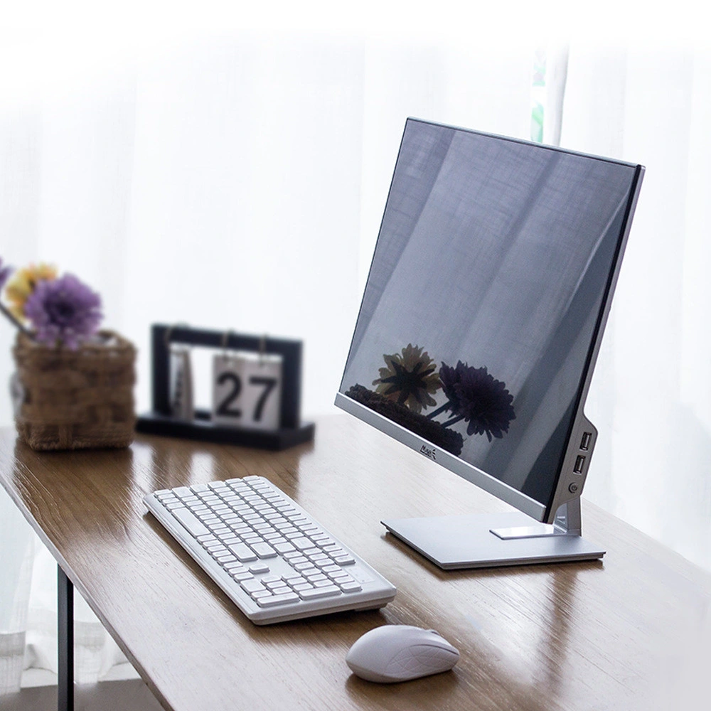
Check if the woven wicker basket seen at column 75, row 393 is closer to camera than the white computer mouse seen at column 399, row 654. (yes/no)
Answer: No.
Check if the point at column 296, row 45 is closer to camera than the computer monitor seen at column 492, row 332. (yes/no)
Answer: No.
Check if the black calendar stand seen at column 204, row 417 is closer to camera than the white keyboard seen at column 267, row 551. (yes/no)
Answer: No.
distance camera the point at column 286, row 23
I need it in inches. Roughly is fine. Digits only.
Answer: 99
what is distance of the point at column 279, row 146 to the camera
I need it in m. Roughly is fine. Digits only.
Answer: 2.55
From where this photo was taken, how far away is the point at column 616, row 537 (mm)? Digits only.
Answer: 1849
